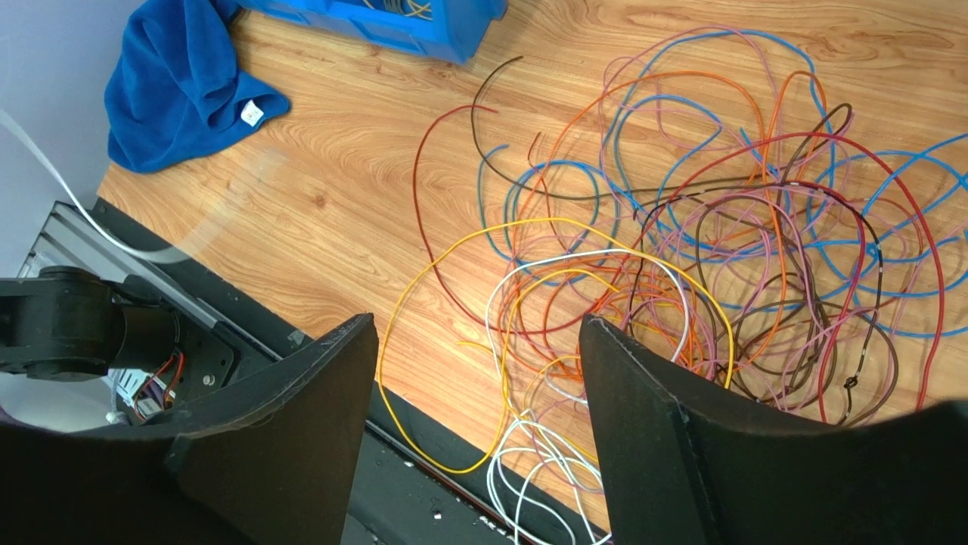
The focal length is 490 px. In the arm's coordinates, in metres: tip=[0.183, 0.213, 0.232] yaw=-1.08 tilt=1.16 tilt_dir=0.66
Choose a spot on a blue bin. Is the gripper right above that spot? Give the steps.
Blue bin: at (445, 38)
Spot straight below the gripper: (592, 364)
Gap right in the picture ≈ -0.091 m
Gap up in the picture ≈ 0.254 m
Picture right, in the arm's axes = (cos(yaw), sin(yaw)) = (cos(-1.08), sin(-1.08)) = (0.471, -0.882)
Picture up, in the arm's axes = (-sin(yaw), cos(yaw)) = (0.882, 0.471)
Move = gap right × picture right + gap up × picture up = -0.091 × (0.471, -0.882) + 0.254 × (0.882, 0.471) = (0.181, 0.200) m
Goal = tip + move = (0.183, 0.213) + (0.181, 0.200) = (0.364, 0.413) m
Length of the move = √(0.181² + 0.200²) = 0.270 m
Lined up (within 0.02 m)? 0.270 ≥ 0.02, so no
